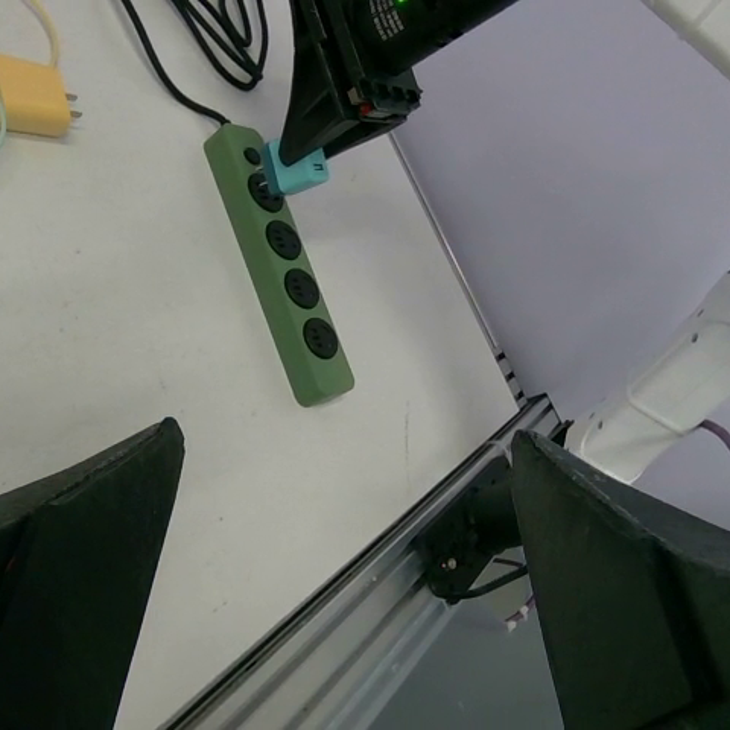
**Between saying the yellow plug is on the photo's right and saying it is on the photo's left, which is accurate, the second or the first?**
The second.

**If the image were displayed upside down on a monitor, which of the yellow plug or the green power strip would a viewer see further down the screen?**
The yellow plug.

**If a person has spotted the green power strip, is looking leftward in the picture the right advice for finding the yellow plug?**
Yes.

